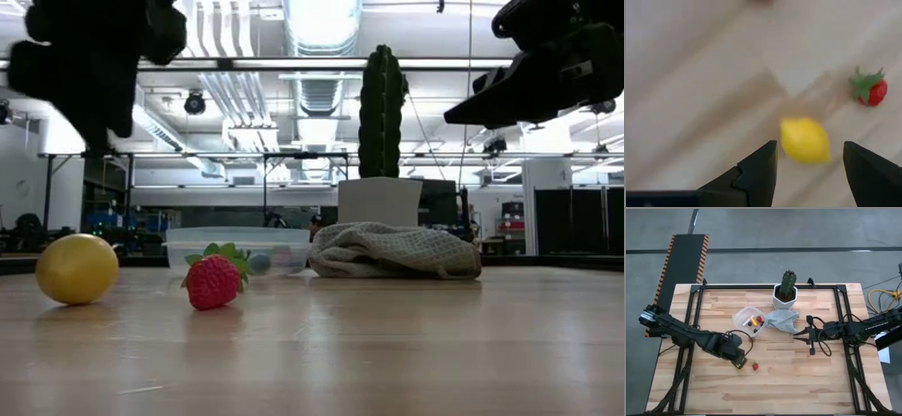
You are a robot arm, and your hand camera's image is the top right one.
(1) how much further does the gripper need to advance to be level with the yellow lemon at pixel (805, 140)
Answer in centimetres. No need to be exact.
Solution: Around 8cm
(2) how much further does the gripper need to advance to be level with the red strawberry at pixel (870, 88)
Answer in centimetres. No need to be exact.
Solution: Around 11cm
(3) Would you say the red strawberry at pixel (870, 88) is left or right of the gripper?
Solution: Right
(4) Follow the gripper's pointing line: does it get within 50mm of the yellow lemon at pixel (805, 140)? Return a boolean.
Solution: True
